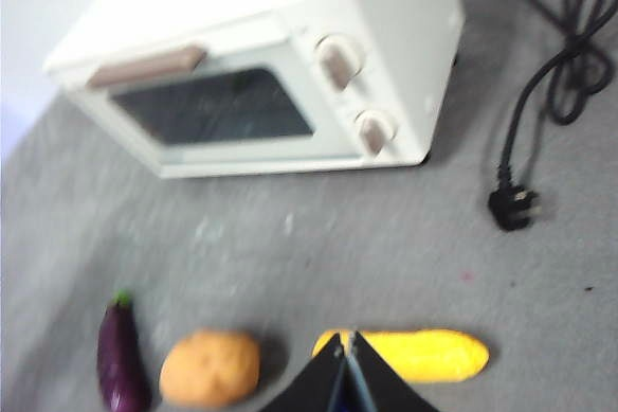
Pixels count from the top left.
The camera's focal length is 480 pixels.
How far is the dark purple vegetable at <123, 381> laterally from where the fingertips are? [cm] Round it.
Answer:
20 cm to the left
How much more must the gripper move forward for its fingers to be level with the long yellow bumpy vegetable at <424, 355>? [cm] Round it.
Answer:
about 17 cm
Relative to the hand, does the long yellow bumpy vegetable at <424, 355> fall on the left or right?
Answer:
right
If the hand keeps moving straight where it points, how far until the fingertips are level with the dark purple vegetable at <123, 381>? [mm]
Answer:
about 252 mm
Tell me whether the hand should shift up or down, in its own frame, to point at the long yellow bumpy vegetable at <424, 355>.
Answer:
down
